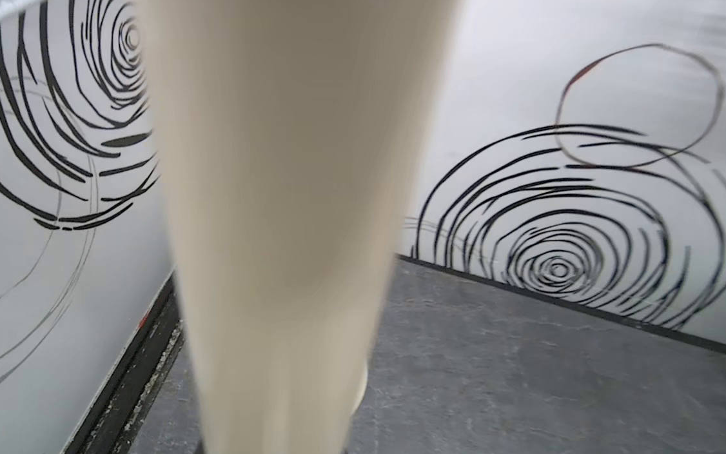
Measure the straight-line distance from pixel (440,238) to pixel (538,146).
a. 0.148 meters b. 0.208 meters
a.
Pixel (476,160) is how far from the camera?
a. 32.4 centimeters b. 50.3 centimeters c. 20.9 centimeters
b.
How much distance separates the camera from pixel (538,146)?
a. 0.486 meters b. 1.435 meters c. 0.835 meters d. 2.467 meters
a.
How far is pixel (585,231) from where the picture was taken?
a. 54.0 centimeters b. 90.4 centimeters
a.
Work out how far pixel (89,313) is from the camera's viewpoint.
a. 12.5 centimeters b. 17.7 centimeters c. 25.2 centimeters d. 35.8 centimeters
d.
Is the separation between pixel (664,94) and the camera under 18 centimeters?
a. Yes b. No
b.
